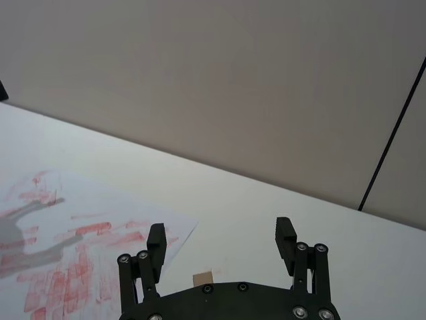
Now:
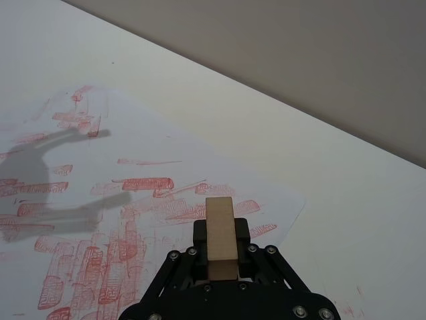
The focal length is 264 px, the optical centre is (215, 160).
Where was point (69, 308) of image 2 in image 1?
[45, 308]
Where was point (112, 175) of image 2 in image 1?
[67, 227]
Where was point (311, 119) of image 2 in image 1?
[206, 167]
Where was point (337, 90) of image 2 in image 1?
[218, 147]
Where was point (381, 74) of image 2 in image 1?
[238, 134]
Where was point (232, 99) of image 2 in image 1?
[151, 163]
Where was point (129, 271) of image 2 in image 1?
[83, 280]
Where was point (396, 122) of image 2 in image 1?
[256, 161]
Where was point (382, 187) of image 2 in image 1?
[249, 203]
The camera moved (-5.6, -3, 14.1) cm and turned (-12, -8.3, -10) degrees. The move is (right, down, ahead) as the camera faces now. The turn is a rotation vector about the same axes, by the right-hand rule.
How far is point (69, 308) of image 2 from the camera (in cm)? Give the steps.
In image 1: (45, 308)
Lens distortion: small
Without the rotation = (45, 308) rotated by (12, 8.3, 10) degrees = (90, 211)
Shift in y = 211 - 308 = -97 px
Pixels from centre = 211 - 160 = 51 px
Depth = (focal length * move down - pixels from centre * move ahead) / shift = (264 * (-3) - 51 * 14.1) / (-97) = (-792 - 719.1) / (-97) = -1511.1 / (-97) = 15.6 cm
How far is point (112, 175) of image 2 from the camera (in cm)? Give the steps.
In image 1: (67, 227)
Lens distortion: small
Without the rotation = (67, 227) rotated by (12, 8.3, 10) degrees = (112, 147)
Shift in y = 147 - 175 = -28 px
Pixels from centre = 147 - 160 = -13 px
Depth = (focal length * move down - pixels from centre * move ahead) / shift = (264 * (-3) - (-13) * 14.1) / (-28) = (-792 - (-183.3)) / (-28) = -608.7 / (-28) = 21.7 cm
